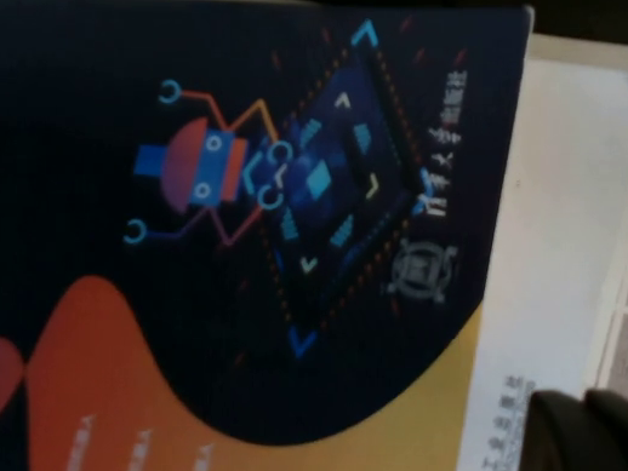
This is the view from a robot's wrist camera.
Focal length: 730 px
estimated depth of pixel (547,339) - 17.7 centimeters
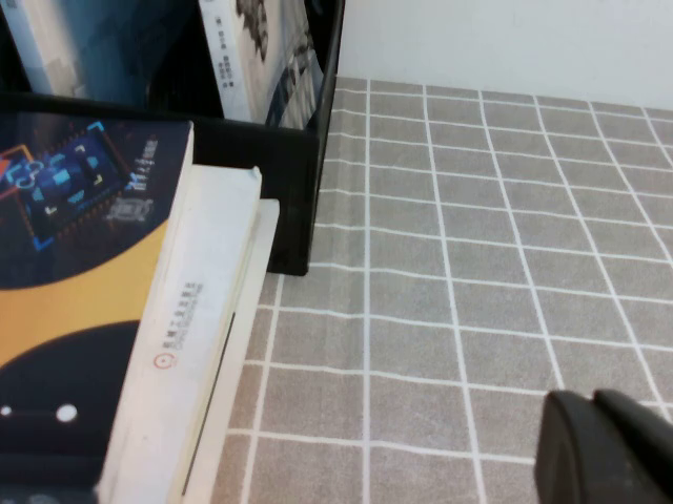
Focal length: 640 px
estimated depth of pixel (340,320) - 34.1 centimeters
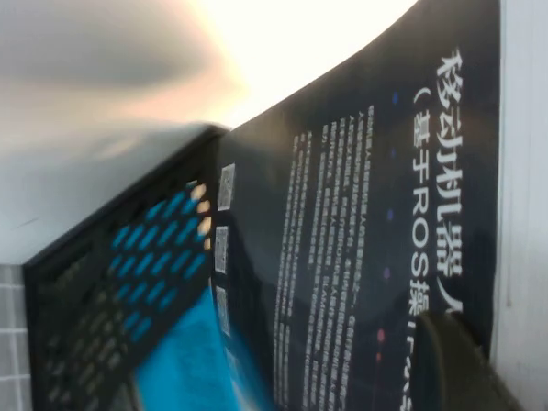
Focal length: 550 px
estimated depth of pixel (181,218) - 38.0 centimeters
